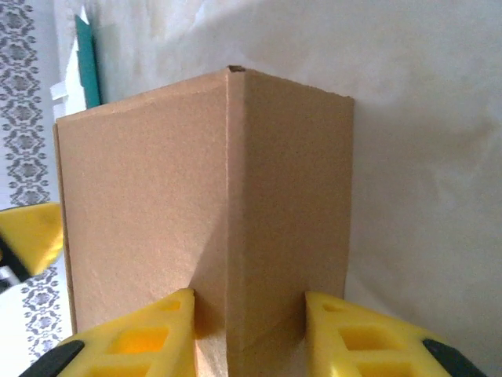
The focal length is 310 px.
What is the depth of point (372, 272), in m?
0.098
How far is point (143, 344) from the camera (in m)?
0.072
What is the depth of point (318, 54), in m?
0.107
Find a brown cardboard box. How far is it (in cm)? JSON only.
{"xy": [206, 182], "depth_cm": 7.6}
